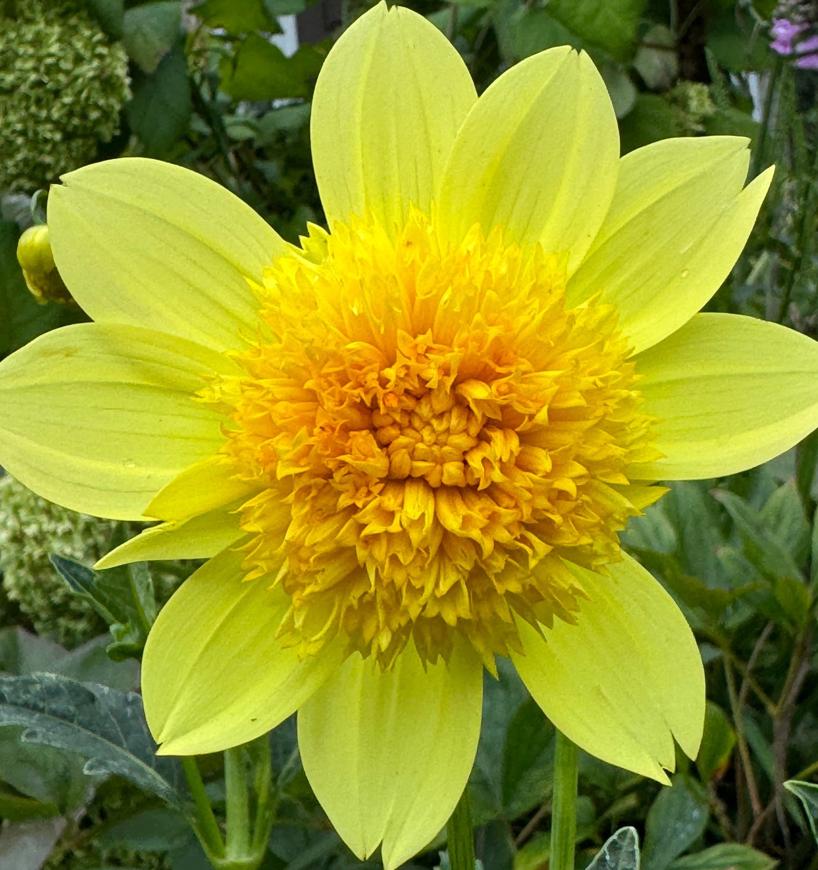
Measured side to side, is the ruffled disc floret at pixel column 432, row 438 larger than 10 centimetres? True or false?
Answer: false
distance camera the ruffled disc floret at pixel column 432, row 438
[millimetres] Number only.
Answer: 186
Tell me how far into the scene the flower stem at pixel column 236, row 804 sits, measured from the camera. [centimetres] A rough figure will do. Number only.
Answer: 21
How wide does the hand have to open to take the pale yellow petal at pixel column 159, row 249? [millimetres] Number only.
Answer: 22
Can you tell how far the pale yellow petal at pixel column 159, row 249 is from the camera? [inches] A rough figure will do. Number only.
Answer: 8
